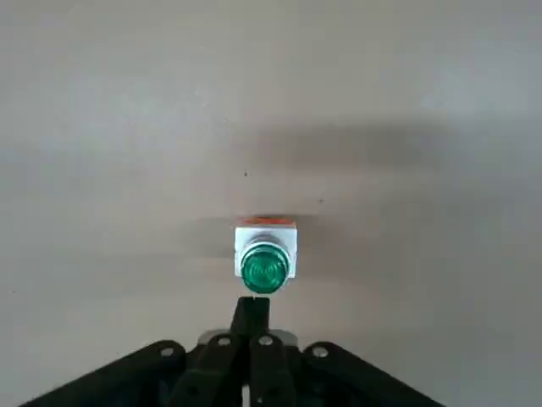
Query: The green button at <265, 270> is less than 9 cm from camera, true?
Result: Nope.
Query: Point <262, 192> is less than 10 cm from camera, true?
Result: Nope.
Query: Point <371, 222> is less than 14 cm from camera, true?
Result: Nope.
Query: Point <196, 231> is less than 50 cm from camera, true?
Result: Yep.
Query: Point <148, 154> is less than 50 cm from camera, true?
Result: Yep.
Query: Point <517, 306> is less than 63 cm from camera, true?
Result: Yep.
